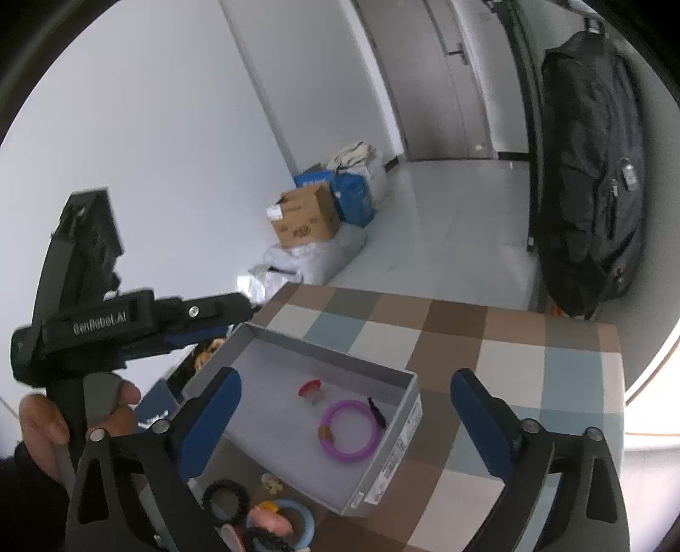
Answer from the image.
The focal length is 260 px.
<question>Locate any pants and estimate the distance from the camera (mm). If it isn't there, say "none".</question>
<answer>none</answer>
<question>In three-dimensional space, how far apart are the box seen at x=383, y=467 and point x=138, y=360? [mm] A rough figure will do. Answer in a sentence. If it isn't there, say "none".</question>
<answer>distance from the box seen at x=383, y=467 to point x=138, y=360 is roughly 1027 millimetres</answer>
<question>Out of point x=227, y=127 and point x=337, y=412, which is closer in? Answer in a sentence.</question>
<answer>Checking point x=227, y=127 against point x=337, y=412, the one with less depth is point x=337, y=412.</answer>
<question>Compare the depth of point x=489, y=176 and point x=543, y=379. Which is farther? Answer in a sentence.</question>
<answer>Of point x=489, y=176 and point x=543, y=379, the one farther from the camera is point x=489, y=176.</answer>
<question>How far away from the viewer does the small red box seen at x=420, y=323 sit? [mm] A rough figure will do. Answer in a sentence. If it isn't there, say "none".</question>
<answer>none</answer>
